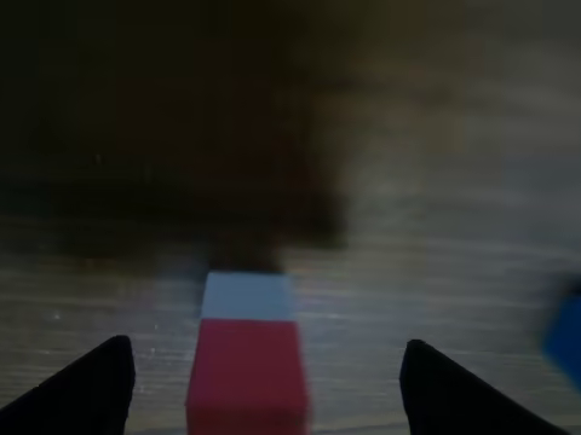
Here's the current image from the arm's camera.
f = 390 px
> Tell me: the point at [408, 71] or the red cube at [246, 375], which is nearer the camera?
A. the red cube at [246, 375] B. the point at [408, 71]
A.
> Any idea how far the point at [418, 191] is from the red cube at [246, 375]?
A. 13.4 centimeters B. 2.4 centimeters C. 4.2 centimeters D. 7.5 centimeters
D.
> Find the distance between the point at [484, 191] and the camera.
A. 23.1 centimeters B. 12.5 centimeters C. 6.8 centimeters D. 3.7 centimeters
B.
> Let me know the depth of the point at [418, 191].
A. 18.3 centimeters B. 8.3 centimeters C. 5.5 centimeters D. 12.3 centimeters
D.
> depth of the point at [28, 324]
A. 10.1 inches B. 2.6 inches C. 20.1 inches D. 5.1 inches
D.
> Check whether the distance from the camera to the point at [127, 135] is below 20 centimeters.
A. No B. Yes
B.
